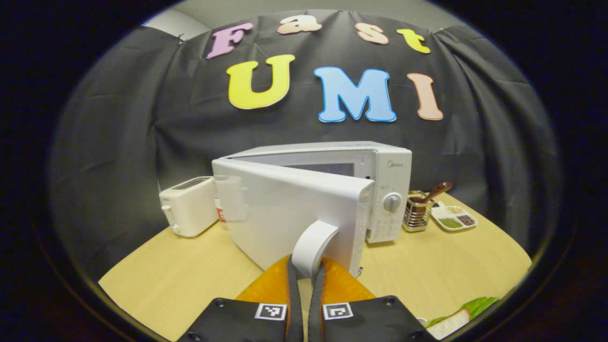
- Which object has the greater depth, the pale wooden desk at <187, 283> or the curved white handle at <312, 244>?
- the pale wooden desk
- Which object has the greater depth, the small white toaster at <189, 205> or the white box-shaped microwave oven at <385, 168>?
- the small white toaster
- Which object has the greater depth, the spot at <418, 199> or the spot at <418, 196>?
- the spot at <418, 196>
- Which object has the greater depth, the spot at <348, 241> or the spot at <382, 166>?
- the spot at <382, 166>
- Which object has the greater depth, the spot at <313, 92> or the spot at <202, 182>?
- the spot at <313, 92>
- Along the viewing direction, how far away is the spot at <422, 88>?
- 635 mm
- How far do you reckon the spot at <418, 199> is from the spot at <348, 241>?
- 406 mm
